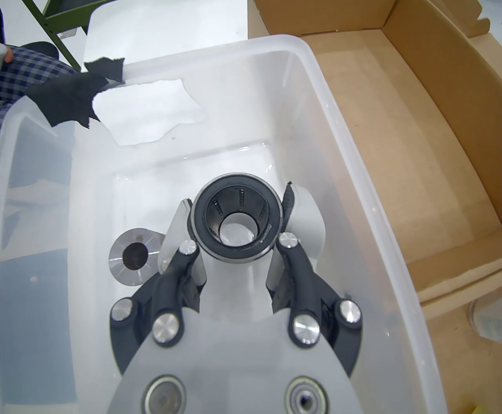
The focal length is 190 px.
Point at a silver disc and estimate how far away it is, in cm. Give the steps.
Position in the image: (135, 257)
Endpoints: (129, 285), (140, 228)
Size in pixels = sqrt((140 - 129)^2 + (285 - 228)^2) = 58 px
Physical size ≈ 3.8 cm
Distance from the camera = focal length * physical size / size in pixels = 190 * 3.8 / 58 = 12.4 cm
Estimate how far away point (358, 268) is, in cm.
9.3
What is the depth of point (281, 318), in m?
0.061
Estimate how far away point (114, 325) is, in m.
0.063
